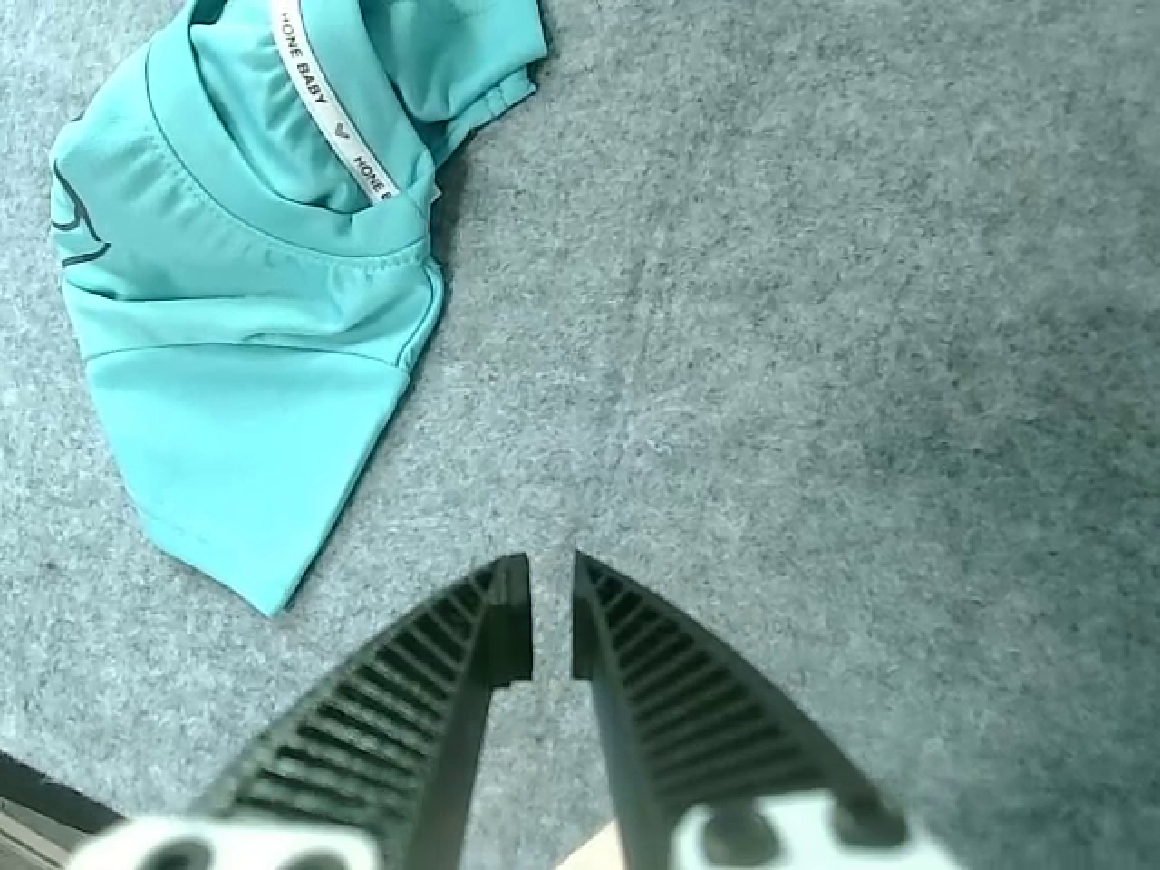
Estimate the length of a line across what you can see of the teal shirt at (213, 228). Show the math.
Physical size ~ 13.9 cm
Edge pixels: (50, 161), (437, 322)
Size in pixels = sqrt((437 - 50)**2 + (322 - 161)**2) = 419 px
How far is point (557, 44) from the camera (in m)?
0.295
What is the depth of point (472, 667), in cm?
10.7
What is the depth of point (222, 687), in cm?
30.7
